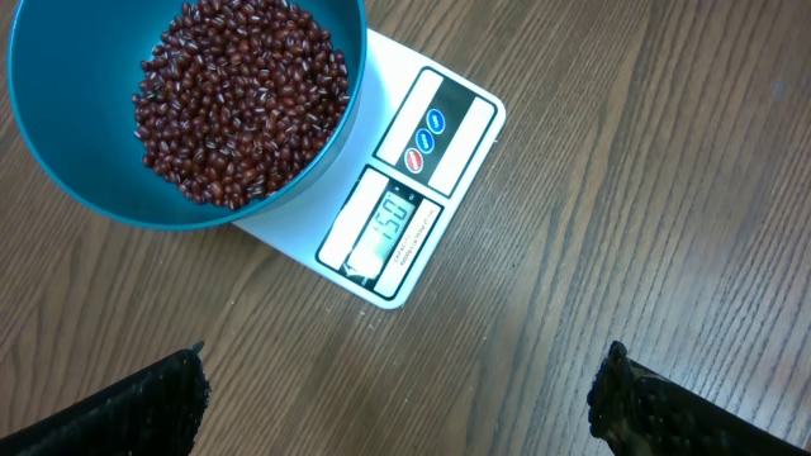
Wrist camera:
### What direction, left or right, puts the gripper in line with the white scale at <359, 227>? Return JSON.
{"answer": "left"}

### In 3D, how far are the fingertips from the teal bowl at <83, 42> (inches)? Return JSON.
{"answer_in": 9.6}

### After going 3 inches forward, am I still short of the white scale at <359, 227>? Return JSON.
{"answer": true}

